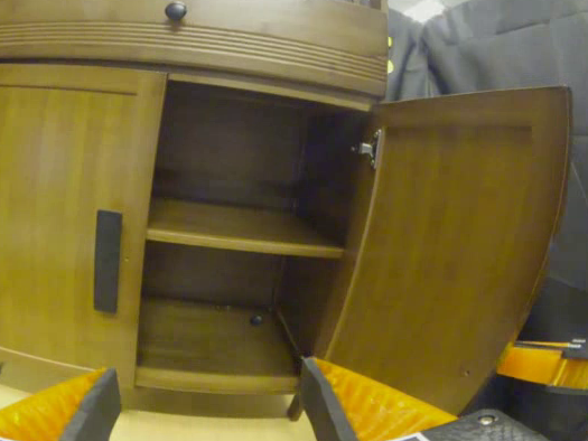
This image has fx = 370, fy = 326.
The hinge located at (366,149) lies at roughly 476 mm from the camera.
The segment joining the hinge located at (366,149) and the surface at (137,76) has a length of 324 mm.
Between the surface at (226,50) and the surface at (175,326), the one that comes first in depth is the surface at (226,50).
